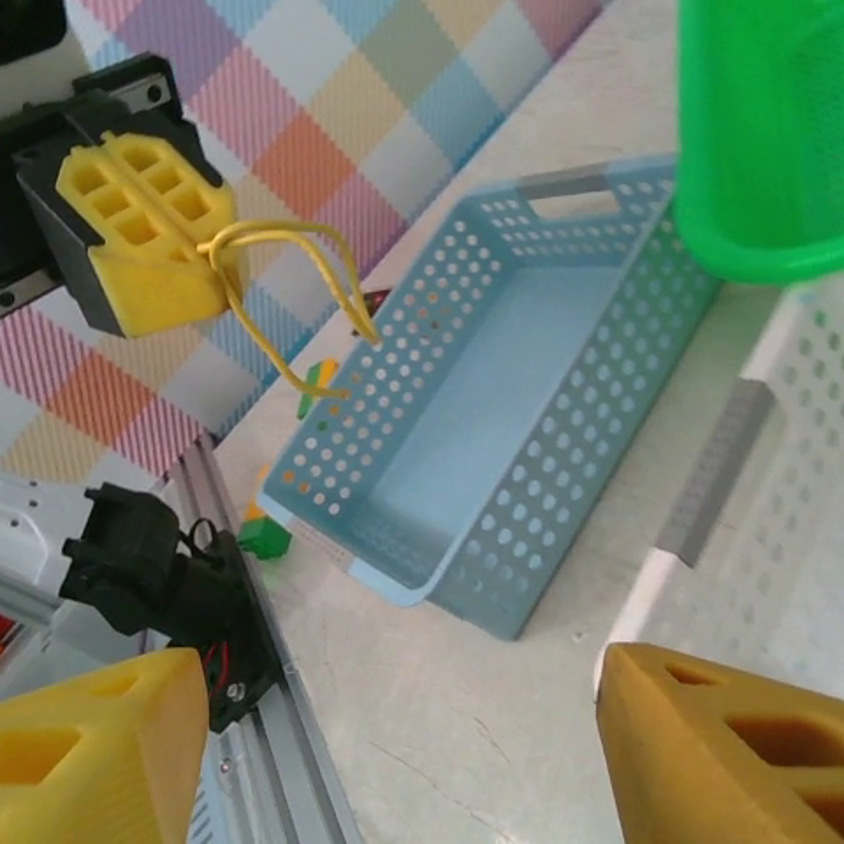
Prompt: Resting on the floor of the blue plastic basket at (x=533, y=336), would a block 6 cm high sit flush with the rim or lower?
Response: yes

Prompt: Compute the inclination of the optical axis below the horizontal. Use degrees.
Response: 35°

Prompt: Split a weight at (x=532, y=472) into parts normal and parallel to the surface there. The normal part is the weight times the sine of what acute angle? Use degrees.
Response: 12°

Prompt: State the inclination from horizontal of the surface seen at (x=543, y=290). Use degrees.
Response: 1°

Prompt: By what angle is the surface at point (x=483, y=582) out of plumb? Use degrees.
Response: 2°

